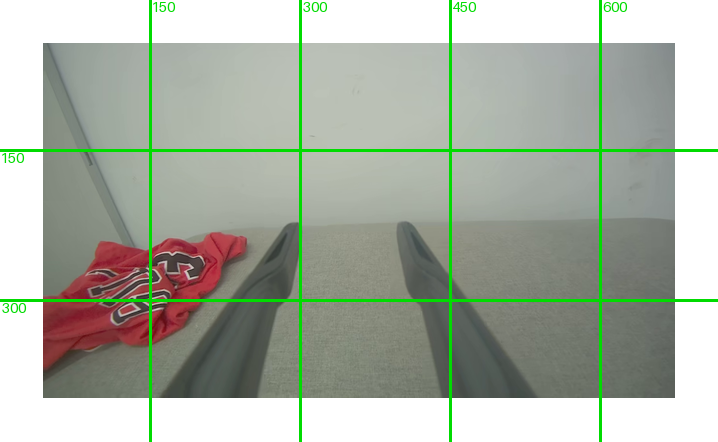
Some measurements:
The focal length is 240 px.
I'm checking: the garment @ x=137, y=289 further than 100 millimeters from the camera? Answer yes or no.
Yes.
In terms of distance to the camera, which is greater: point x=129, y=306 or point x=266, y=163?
Point x=266, y=163.
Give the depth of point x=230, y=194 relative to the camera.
661 millimeters.
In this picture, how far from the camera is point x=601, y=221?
467 millimeters.
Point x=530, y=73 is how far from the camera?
515 millimeters.
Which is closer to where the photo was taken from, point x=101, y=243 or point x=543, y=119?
Point x=101, y=243.
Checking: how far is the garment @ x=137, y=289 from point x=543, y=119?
809 millimeters.
